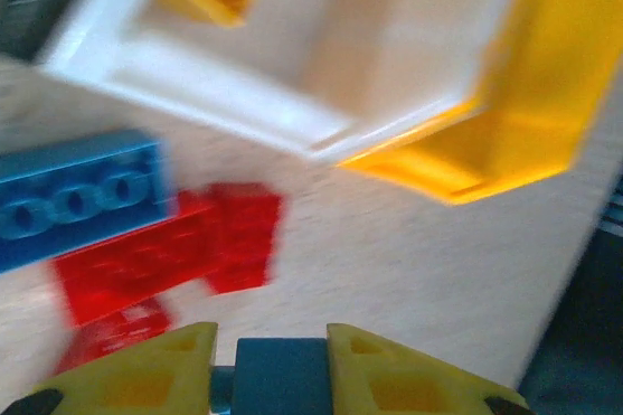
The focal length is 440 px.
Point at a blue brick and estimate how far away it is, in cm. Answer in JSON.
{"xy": [281, 412], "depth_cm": 7.5}
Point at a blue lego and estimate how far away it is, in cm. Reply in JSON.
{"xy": [47, 201], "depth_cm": 14.0}
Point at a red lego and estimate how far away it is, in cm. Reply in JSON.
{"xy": [142, 321], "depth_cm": 18.1}
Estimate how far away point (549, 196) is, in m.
0.431
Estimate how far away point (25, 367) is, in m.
0.178
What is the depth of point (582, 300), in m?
0.576
